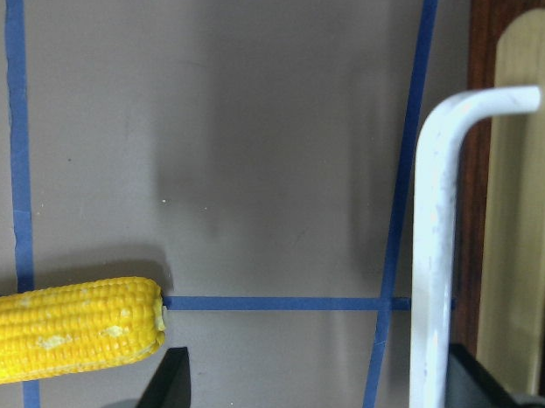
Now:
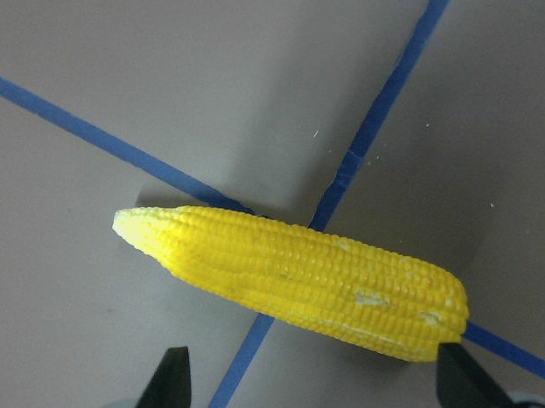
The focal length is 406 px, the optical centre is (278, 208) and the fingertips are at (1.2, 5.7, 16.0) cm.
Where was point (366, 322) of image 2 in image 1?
[64, 359]
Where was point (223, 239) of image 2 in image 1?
out of view
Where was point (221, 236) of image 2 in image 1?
out of view
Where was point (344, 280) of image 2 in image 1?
[26, 337]
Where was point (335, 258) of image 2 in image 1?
[14, 320]
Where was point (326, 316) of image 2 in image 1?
[30, 369]
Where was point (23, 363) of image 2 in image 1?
out of view
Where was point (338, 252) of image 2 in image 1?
[18, 313]
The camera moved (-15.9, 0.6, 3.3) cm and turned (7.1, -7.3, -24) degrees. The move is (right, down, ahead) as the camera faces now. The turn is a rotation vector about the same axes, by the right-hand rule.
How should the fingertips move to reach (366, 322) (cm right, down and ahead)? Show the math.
Match in image 1: (64, 359)
Lens distortion: small
With the camera's turn undone = (64, 359) rotated by (-7.1, 7.3, 24) degrees = (67, 316)
Parallax in x = 67 - 366 = -299 px
Pixels from centre = 67 - 278 = -211 px
Depth = (focal length * move right - pixels from centre * move ahead) / parallax = (406 * (-15.9) - (-211) * 3.3) / (-299) = (-6455.4 - (-696.3)) / (-299) = -5759.1 / (-299) = 19.3 cm
Right of the camera = (x - centre x) * depth / focal length = (366 - 278) * 19.3 / 406 = 4.2 cm
Down from the camera = (y - centre y) * depth / focal length = (322 - 208) * 19.3 / 406 = 5.4 cm
Offset = (right, down, depth) - fingertips = (4.2, 5.4, 19.3) - (1.2, 5.7, 16.0) = (3.0, -0.3, 3.3) cm
Between the fingers? no
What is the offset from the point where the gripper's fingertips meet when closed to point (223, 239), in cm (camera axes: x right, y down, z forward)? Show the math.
Match in image 1: out of view, so can't triangulate
Depth by eye ~ 19.5 cm
Right of the camera = (x - centre x) * depth / focal length = (223 - 278) * 19.5 / 406 = -2.6 cm
Down from the camera = (y - centre y) * depth / focal length = (239 - 208) * 19.5 / 406 = 1.5 cm
Offset = (right, down, depth) - fingertips = (-2.6, 1.5, 19.5) - (1.2, 5.7, 16.0) = (-3.8, -4.2, 3.5) cm
Between the fingers? no
